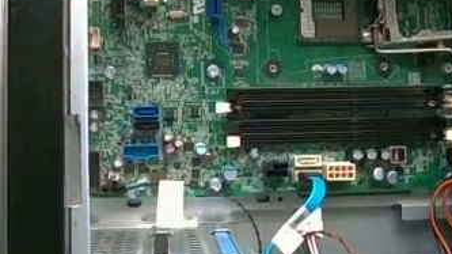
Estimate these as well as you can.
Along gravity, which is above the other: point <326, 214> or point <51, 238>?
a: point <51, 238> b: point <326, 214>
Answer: a
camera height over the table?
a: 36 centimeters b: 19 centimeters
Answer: a
